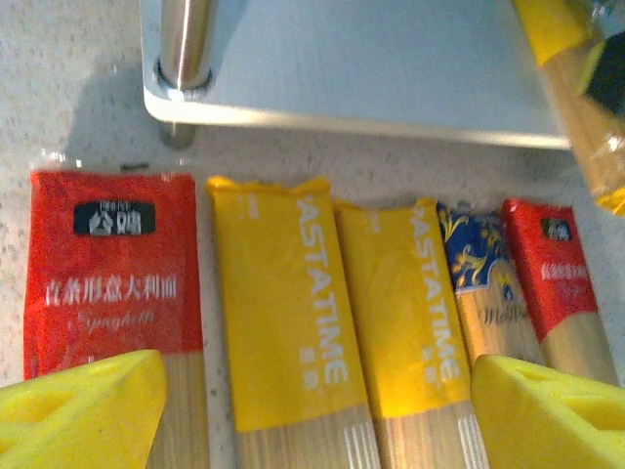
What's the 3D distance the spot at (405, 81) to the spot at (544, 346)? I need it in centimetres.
Estimated: 23.7 cm.
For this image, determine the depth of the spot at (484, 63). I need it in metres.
Somewhere near 0.309 m.
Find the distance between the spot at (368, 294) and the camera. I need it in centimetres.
I'd estimate 25.8 cm.
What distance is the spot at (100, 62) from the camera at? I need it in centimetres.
Around 25.6 cm.
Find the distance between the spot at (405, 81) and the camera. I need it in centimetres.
26.8 cm or so.
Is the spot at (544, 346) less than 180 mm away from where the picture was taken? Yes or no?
No
